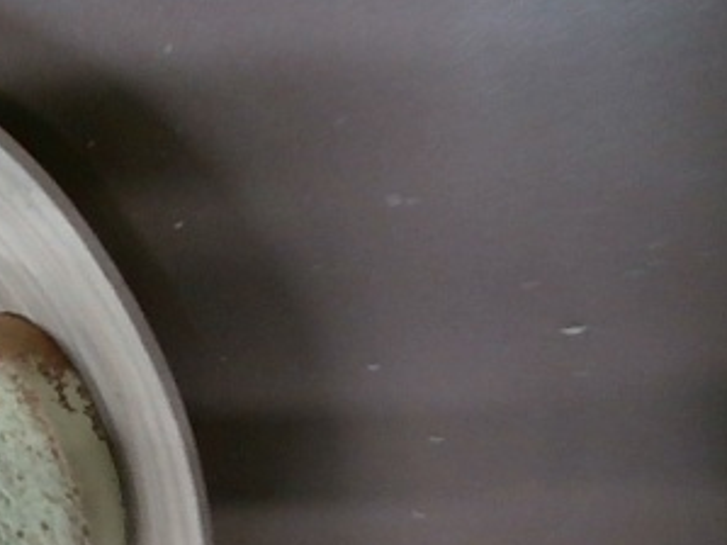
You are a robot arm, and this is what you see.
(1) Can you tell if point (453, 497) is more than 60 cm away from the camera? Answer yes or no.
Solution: no
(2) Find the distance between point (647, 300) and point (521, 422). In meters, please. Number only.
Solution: 0.047
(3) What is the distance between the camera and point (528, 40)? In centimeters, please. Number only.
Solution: 24.0
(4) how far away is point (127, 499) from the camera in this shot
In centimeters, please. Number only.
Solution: 24.2
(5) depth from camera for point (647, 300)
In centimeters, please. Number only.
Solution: 25.4
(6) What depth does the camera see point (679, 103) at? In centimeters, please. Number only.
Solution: 24.2
